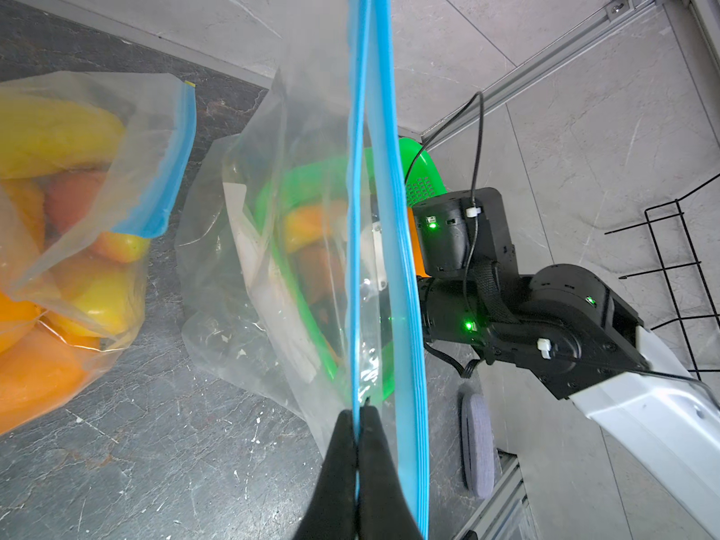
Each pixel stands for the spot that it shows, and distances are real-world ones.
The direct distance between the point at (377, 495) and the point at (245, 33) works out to 19.9 inches.
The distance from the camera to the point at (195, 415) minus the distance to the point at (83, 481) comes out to 2.3 inches.
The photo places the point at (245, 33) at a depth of 15.7 inches.
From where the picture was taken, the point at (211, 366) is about 12.9 inches away.
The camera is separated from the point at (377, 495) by 2.6 inches.
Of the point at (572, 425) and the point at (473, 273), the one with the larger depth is the point at (572, 425).
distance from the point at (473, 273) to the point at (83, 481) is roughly 13.9 inches
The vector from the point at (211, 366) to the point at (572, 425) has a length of 26.7 inches.
